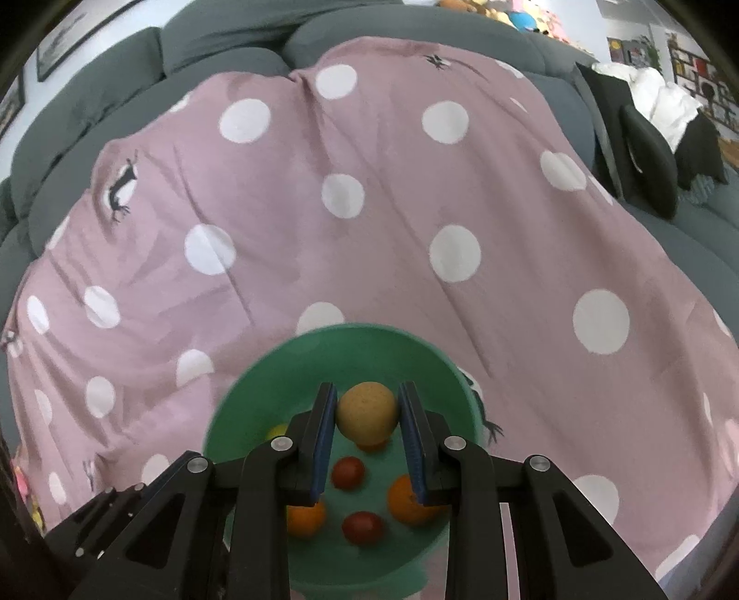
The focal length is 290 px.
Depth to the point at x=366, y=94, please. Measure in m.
0.314 m.
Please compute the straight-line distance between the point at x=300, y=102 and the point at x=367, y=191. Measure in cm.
16.9 cm.
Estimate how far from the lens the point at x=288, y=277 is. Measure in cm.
37.9 cm.
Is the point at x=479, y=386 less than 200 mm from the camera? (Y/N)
N.
